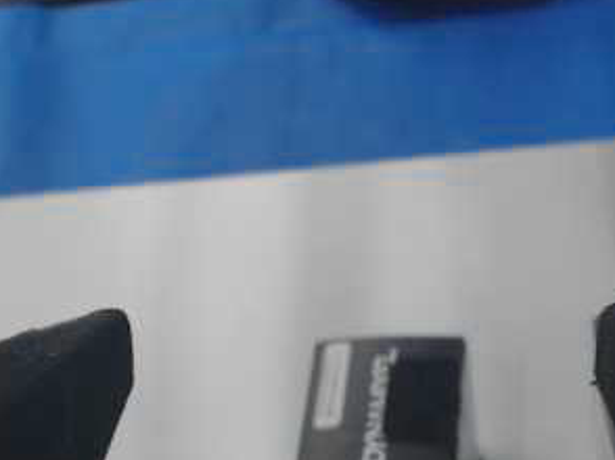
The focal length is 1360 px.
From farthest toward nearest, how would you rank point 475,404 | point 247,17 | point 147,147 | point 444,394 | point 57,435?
point 247,17, point 147,147, point 475,404, point 444,394, point 57,435

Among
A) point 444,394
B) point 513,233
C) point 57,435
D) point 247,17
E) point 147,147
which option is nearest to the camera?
point 57,435

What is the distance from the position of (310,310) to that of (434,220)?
0.066 m

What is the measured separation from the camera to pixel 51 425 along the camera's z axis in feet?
0.410

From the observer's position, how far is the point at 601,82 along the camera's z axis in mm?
729

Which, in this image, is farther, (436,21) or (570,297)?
(436,21)

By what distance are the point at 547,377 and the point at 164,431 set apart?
135 millimetres

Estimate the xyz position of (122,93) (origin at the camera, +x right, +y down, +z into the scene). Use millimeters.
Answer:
(-106, -78, 786)

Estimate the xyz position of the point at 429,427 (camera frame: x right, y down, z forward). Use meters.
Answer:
(0.035, 0.057, 0.388)

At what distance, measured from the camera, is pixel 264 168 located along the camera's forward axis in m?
0.713

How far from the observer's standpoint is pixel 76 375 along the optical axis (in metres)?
0.133

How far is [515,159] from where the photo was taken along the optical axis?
56.2cm

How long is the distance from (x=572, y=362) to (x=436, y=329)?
52mm

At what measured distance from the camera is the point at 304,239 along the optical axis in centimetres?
54.4

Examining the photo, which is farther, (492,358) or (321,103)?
(321,103)

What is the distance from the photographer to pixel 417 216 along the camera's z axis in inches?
21.42

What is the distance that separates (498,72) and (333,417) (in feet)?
1.286

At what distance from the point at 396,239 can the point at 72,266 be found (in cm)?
13.2

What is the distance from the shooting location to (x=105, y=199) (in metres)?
0.583

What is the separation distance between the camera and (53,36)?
0.846 meters

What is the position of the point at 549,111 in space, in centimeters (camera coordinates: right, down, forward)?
(12.7, -6.2, 71.4)

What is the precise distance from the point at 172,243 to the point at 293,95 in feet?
0.738
